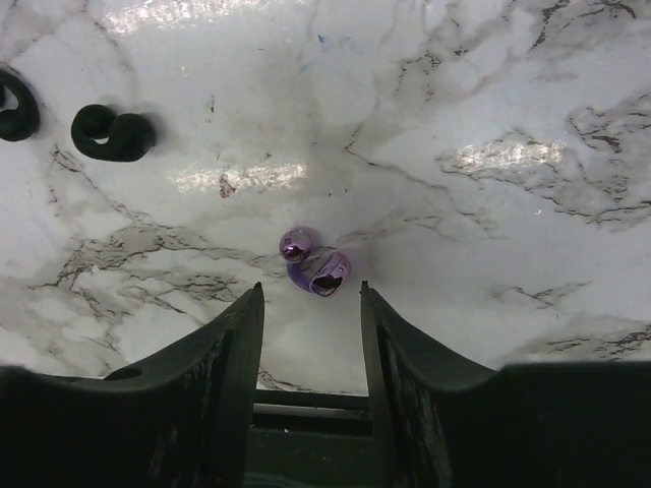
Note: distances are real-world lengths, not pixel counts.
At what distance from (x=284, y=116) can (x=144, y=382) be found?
0.331 ft

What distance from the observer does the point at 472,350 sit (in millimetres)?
171

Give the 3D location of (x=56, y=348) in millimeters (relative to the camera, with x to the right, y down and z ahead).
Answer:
(-150, 56, 218)

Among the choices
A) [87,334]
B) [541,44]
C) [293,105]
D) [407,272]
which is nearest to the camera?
[541,44]

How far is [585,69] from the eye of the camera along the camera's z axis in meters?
0.118

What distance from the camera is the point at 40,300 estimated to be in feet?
0.664

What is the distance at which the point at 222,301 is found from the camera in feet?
0.598

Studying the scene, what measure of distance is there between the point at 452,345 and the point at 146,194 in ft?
0.470

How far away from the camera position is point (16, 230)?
18.3 cm

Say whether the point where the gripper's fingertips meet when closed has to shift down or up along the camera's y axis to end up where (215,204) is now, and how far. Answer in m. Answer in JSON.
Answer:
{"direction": "up", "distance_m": 0.036}

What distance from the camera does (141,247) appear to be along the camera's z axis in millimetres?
176

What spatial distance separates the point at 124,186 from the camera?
0.535 ft

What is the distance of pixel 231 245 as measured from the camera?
167 mm

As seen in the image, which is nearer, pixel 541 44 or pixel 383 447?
pixel 383 447

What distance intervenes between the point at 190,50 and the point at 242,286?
0.310 ft

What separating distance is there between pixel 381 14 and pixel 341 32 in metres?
0.013

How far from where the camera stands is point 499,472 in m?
0.039

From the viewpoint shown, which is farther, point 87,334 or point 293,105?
point 87,334

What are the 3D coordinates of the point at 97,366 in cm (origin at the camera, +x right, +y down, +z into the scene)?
(-12.8, 6.7, 21.9)

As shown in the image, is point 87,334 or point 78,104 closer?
point 78,104

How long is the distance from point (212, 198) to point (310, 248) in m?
0.044

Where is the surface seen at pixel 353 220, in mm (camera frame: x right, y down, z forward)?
(10, -10, 153)

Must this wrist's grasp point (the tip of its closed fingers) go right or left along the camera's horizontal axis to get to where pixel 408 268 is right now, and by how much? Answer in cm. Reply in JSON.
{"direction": "right", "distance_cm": 3.8}

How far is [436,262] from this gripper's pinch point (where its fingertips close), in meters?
0.050

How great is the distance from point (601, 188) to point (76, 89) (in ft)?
0.624

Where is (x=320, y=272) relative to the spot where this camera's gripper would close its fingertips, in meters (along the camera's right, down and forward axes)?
(0.003, -0.009, 0.007)

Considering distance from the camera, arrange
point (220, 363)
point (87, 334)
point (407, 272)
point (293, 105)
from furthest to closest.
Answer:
point (87, 334) > point (407, 272) > point (293, 105) > point (220, 363)
